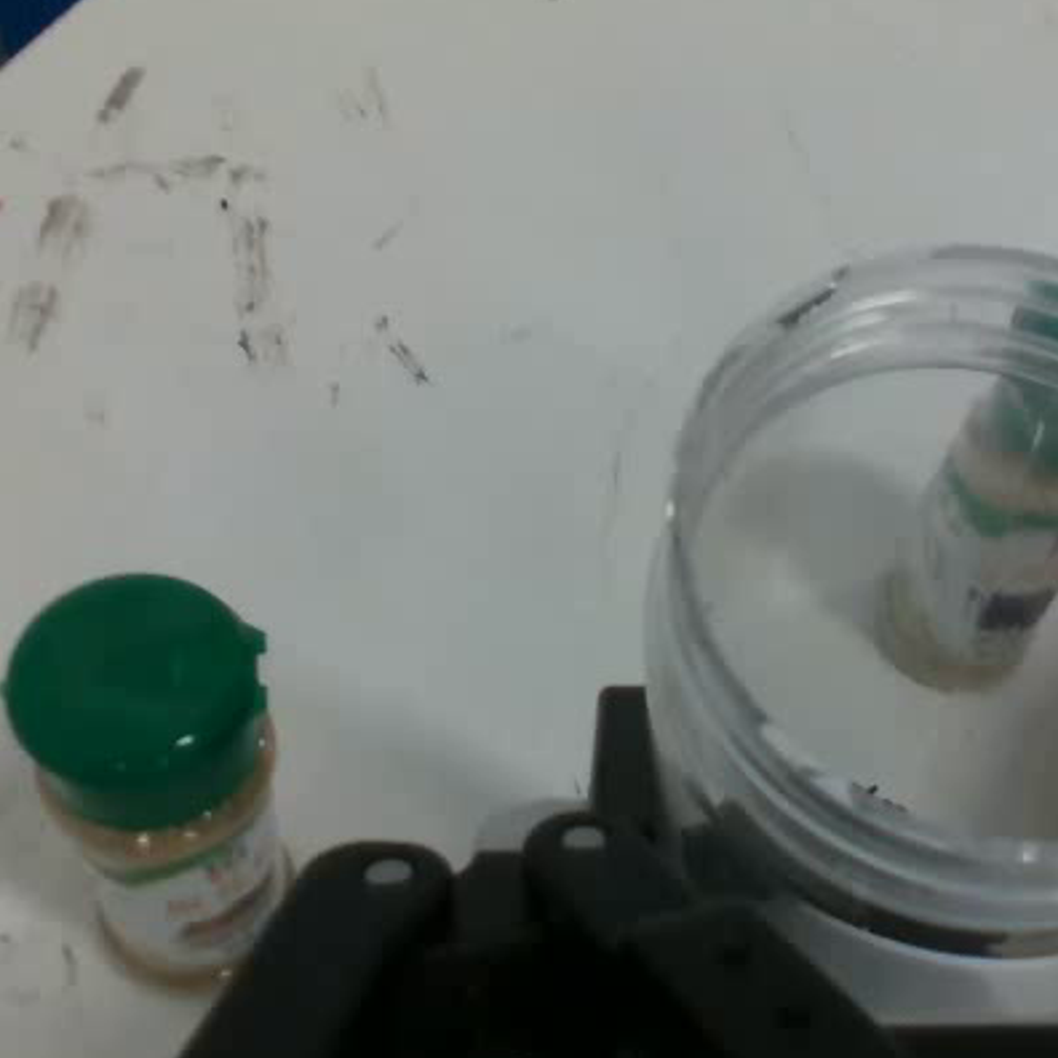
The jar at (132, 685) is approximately 3.6 cm in width.
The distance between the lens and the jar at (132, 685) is 24.5 cm.
